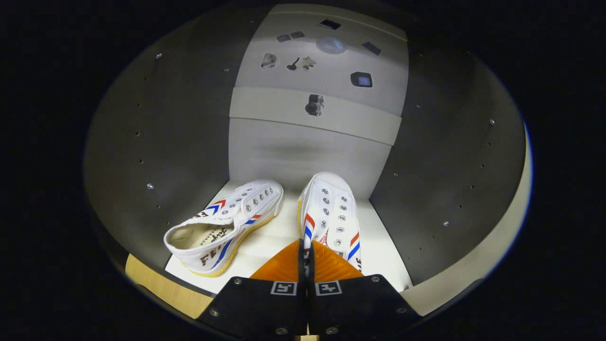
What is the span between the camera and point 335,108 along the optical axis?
0.266 m

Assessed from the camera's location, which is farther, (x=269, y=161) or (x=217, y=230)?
(x=269, y=161)

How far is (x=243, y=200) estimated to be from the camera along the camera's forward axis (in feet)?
0.660

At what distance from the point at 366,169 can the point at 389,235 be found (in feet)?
0.561

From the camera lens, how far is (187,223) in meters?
0.139

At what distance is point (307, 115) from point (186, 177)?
240 millimetres

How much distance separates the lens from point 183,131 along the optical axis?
0.145 m

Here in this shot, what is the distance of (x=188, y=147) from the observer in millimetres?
166

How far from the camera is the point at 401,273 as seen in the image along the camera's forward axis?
16.4 cm

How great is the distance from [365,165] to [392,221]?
0.495ft

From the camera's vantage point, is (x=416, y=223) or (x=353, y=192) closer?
(x=416, y=223)

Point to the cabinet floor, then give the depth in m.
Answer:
(279, 237), 0.222 m

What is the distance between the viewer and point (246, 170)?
0.331 meters

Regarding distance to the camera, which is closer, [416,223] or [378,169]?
[416,223]

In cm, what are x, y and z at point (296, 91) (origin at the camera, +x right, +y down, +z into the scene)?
(-2.1, -18.4, 25.0)

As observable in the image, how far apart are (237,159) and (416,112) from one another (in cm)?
38.6

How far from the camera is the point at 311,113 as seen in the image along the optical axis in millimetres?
271

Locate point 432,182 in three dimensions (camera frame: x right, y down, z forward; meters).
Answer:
(0.187, 0.010, 0.176)
